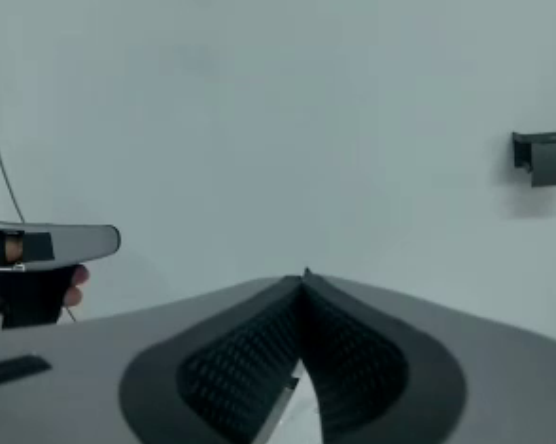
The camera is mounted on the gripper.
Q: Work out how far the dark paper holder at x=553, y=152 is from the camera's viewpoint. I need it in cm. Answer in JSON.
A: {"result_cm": 48.0}
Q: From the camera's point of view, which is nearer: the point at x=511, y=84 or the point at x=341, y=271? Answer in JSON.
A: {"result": "point at x=511, y=84"}
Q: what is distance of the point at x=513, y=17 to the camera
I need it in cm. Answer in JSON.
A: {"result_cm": 46.6}
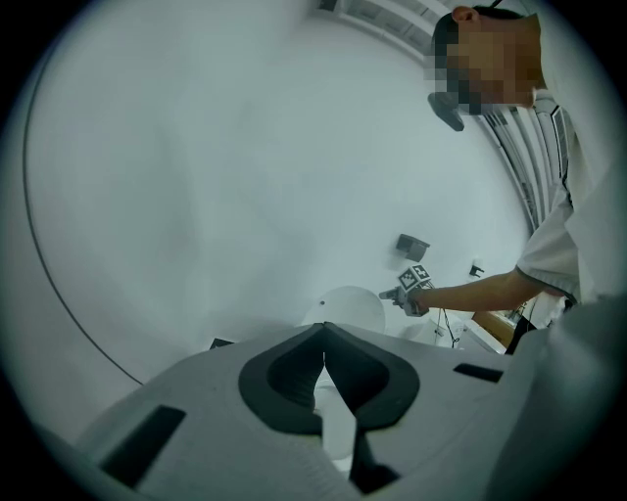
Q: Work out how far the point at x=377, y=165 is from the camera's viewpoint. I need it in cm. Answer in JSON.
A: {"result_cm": 71.6}
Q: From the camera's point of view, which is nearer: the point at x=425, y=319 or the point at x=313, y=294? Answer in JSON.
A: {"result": "point at x=313, y=294"}
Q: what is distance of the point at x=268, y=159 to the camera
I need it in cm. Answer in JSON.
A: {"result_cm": 62.3}
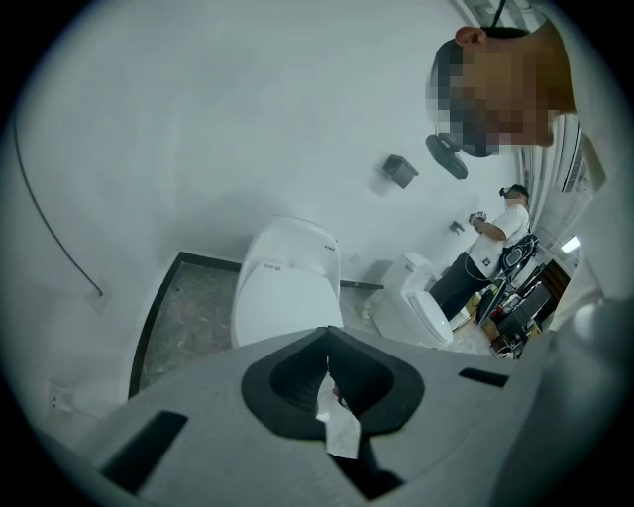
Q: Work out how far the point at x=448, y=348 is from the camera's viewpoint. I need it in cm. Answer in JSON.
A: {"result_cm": 76.7}
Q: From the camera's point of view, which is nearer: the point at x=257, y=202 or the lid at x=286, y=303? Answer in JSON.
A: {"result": "lid at x=286, y=303"}
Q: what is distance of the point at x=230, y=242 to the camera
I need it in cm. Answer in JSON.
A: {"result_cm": 83.9}
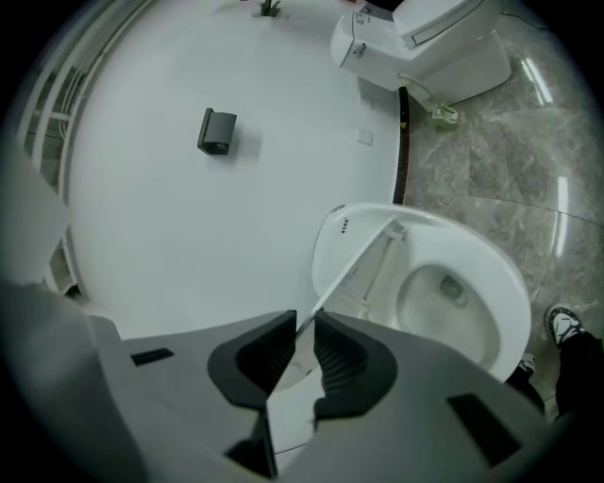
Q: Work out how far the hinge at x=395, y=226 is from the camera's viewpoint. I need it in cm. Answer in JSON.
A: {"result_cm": 35.6}
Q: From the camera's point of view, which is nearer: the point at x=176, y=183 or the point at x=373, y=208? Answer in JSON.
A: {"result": "point at x=373, y=208"}
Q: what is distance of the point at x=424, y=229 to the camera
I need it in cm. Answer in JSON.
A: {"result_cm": 27.8}
